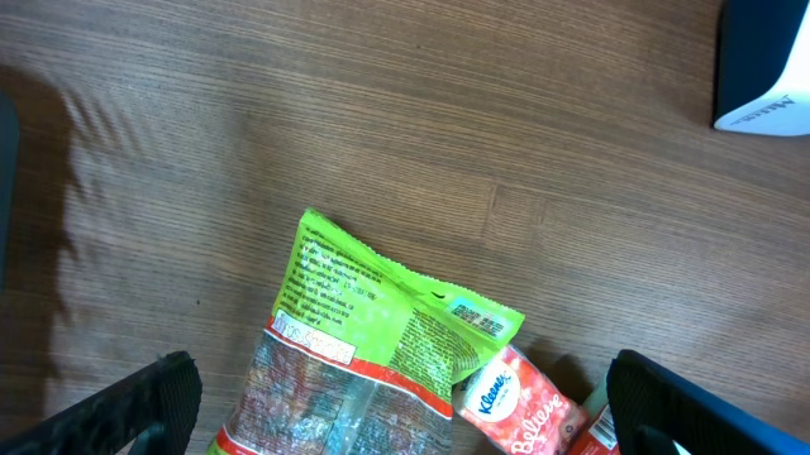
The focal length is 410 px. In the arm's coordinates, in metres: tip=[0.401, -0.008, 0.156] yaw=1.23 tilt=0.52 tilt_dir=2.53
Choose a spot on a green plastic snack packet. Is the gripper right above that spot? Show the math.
Green plastic snack packet: pixel (381, 333)
Going straight down, the gripper lands at: (368, 300)
Gap right in the picture ≈ 0.006 m
Gap up in the picture ≈ -0.018 m
Picture right, in the arm's axes = (cos(yaw), sin(yaw)) = (cos(1.23), sin(1.23)) = (0.334, 0.942)
Picture up, in the arm's axes = (-sin(yaw), cos(yaw)) = (-0.942, 0.334)
Move = gap right * picture right + gap up * picture up = 0.006 * (0.334, 0.942) + (-0.018) * (-0.942, 0.334) = (0.019, 0.000) m
Target = tip + move = (0.401, -0.008) + (0.019, 0.000) = (0.420, -0.008) m
Distance to move = sqrt(0.019^2 + 0.000^2) = 0.019 m
Lined up (within 0.02 m)? 0.019 < 0.02, so yes
